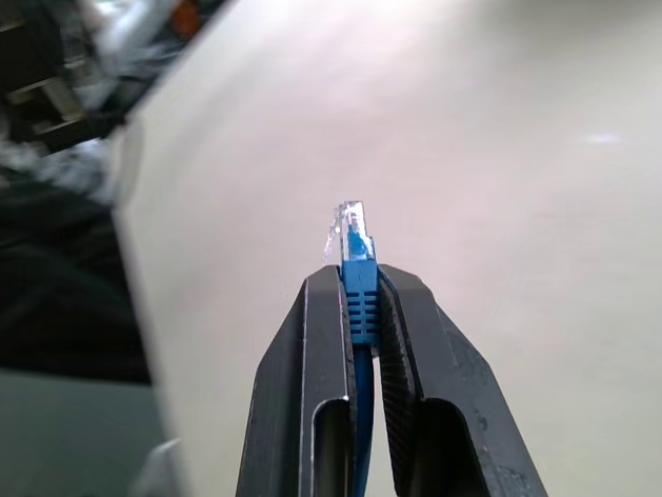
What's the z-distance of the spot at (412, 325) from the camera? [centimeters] 7.1 centimeters
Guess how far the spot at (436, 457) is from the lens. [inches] 2.5 inches
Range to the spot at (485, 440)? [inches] 2.2 inches
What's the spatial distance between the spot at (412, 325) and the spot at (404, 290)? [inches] 0.4 inches
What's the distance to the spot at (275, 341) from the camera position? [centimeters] 7.2 centimeters
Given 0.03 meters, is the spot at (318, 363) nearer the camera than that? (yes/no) no
